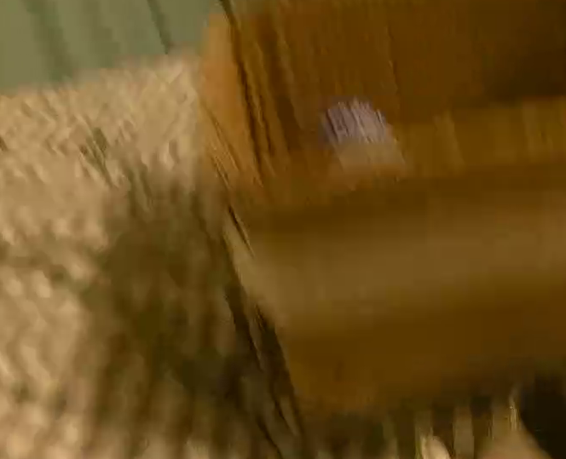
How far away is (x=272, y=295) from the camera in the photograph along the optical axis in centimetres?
15.6

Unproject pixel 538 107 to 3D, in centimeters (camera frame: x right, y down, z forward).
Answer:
(19.7, -10.8, 37.7)

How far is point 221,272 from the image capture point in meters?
0.288

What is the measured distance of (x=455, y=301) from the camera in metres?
0.166

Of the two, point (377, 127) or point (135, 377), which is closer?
point (135, 377)

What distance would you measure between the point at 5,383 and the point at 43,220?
122 mm

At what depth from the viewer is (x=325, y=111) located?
0.369 metres

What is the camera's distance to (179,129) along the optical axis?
48.5cm

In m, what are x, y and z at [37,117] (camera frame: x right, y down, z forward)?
(-0.257, -0.135, 0.514)

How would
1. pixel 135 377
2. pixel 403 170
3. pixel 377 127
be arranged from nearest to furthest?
pixel 403 170 → pixel 135 377 → pixel 377 127

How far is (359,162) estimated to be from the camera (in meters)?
0.135

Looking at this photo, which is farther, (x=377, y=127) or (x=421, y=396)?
(x=377, y=127)

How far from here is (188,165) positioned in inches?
16.44

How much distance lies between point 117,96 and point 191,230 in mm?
364

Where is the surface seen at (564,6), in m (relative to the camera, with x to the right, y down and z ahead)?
(0.201, -0.181, 0.327)

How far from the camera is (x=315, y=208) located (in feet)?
0.454

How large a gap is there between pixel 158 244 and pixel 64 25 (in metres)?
1.078

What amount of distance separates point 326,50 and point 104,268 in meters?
0.202

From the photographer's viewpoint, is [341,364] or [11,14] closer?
[341,364]

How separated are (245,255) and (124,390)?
104 mm

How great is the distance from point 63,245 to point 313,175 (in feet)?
0.639

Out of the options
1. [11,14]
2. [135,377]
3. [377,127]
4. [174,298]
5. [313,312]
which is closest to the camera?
[313,312]

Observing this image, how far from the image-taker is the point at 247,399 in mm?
254
